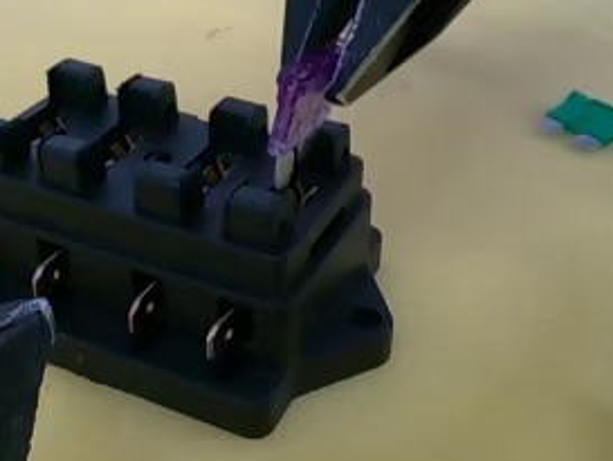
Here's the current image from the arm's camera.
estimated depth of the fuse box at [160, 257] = 5 inches.
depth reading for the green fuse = 9 inches.
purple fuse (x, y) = [302, 102]
